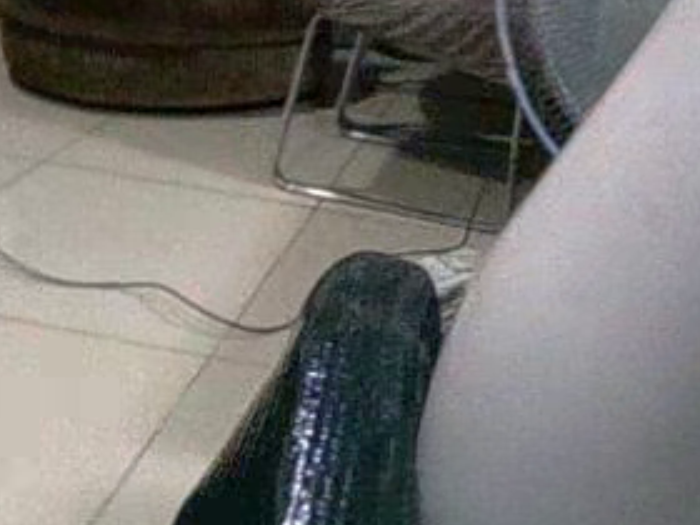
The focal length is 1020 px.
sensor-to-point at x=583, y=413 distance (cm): 6
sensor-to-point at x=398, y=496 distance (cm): 6
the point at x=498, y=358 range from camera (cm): 6
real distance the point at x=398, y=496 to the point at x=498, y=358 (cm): 1
